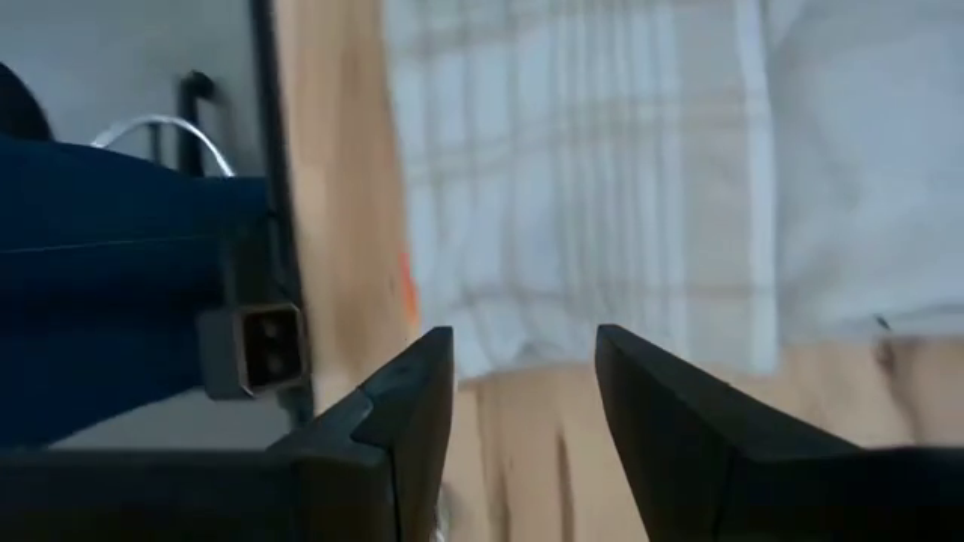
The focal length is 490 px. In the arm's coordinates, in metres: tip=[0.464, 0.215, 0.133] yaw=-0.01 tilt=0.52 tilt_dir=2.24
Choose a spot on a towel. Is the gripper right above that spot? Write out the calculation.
Towel: at (580, 106)
Going straight down, the gripper lands at: (587, 323)
Gap right in the image ≈ -0.001 m
Gap up in the image ≈ 0.088 m
Image right, in the arm's axes = (cos(yaw), sin(yaw)) = (cos(-0.01), sin(-0.01)) = (1.000, -0.010)
Image up, in the arm's axes = (-sin(yaw), cos(yaw)) = (0.010, 1.000)
Move = gap right * image right + gap up * image up = -0.001 * (1.000, -0.010) + 0.088 * (0.010, 1.000) = (0.000, 0.088) m
Goal = tip + move = (0.464, 0.215) + (0.000, 0.088) = (0.464, 0.303) m
Distance to move = sqrt(0.000^2 + 0.088^2) = 0.088 m
Lined up (within 0.02 m)? 0.088 >= 0.02, so no
